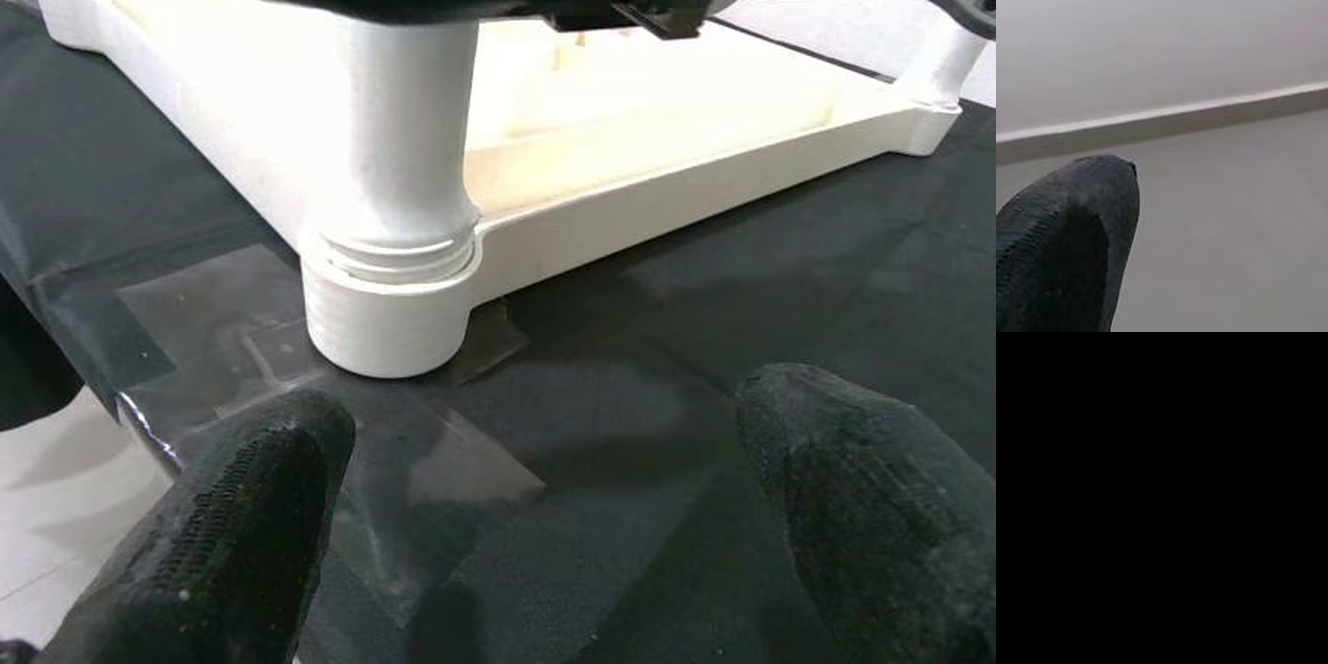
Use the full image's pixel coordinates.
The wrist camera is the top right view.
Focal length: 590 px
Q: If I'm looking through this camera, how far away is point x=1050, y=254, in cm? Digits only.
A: 7.8
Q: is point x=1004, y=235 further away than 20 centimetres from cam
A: no
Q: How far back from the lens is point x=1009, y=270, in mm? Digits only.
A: 75
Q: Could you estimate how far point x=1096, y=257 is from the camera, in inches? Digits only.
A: 3.4
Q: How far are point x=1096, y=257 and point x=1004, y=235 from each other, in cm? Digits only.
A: 1.3
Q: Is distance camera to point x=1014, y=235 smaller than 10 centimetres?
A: yes
